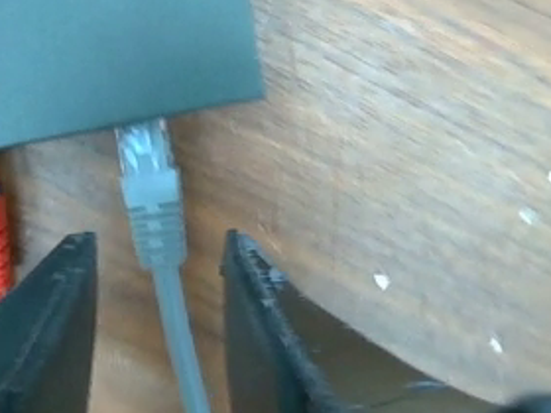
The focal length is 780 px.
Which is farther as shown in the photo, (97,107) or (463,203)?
(463,203)

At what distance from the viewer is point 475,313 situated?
0.199 m

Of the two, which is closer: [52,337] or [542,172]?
[52,337]

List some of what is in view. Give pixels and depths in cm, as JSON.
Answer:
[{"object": "grey plug", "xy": [150, 176], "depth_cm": 17.0}]

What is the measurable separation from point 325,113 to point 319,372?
109 millimetres

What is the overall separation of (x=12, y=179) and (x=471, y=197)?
0.112m

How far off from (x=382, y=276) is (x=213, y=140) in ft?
0.174

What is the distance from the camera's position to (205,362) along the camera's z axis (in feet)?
0.647

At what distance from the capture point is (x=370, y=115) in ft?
0.625

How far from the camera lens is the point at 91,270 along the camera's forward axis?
12.9cm

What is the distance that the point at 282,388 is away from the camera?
0.084 meters

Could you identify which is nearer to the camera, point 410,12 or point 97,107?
point 97,107

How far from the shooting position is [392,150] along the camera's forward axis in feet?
0.630

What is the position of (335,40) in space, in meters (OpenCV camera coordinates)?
(0.014, -0.040, 0.187)

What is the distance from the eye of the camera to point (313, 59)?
0.615 feet

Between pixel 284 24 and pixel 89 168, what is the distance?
5.9 centimetres

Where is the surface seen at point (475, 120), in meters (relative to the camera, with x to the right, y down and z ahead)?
(0.047, -0.021, 0.192)

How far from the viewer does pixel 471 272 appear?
7.79 inches
